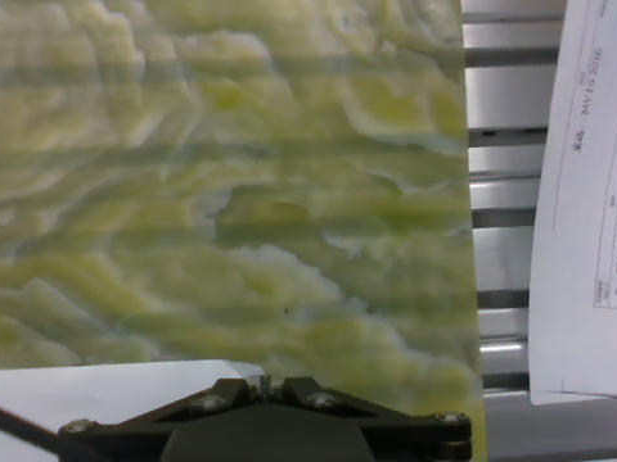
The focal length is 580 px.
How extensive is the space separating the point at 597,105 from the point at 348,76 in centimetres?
12.2

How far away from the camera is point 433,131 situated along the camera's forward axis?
0.290 meters

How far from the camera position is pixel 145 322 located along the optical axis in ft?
0.900

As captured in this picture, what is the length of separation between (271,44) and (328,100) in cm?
3.9

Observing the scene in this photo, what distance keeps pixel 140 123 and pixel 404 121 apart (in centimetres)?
12.9

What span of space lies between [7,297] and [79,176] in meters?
0.066

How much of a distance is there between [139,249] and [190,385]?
0.069m

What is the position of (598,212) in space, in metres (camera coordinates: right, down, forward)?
(0.142, -0.009, 0.295)

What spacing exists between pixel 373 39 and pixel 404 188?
0.075m

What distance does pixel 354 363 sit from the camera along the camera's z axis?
0.284 metres

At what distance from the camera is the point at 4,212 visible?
0.269 metres

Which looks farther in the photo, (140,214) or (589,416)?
(589,416)

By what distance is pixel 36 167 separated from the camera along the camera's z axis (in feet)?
0.888

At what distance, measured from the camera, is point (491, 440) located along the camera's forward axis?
0.291 meters

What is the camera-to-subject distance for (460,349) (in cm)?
28.9

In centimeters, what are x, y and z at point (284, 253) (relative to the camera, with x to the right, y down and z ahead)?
(-1.2, 1.1, 28.1)

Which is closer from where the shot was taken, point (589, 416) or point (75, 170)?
point (75, 170)

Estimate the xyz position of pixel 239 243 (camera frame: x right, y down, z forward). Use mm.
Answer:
(-33, 6, 279)

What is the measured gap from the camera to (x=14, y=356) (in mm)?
268

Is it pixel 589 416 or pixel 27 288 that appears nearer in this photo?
pixel 27 288

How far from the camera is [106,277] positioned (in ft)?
0.895
